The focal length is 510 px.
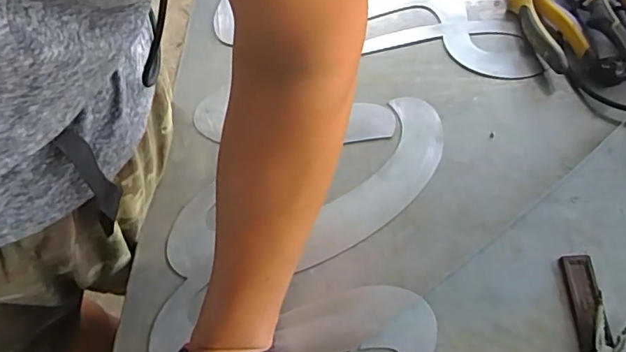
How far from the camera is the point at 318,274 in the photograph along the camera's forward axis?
20.31 inches

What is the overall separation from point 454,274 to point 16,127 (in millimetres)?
387

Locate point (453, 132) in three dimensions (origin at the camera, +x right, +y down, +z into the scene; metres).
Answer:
(0.158, -0.049, 0.564)

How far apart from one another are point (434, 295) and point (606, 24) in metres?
0.357

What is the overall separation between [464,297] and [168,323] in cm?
28.5

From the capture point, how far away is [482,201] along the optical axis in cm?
52.6

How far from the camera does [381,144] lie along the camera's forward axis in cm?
57.0

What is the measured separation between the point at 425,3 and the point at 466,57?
0.098 m

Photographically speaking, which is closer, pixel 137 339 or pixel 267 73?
pixel 267 73

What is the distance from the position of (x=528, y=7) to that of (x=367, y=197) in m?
0.305

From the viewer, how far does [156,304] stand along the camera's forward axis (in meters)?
0.517

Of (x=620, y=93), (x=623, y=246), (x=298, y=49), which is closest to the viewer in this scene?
(x=298, y=49)

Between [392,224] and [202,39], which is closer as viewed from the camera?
[392,224]

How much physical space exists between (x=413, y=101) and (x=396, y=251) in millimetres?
175

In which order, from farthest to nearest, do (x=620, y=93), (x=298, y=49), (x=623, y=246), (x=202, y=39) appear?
(x=202, y=39)
(x=620, y=93)
(x=623, y=246)
(x=298, y=49)

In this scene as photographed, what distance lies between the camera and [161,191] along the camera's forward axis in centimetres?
56.6

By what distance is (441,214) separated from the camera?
0.526 metres

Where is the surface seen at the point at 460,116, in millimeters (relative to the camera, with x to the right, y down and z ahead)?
(168, -68, 572)

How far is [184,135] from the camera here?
24.15 inches

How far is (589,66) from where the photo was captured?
57.2cm

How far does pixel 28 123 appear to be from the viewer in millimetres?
311

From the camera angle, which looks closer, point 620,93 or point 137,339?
point 137,339

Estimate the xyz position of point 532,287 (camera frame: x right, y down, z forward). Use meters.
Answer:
(0.213, 0.107, 0.490)
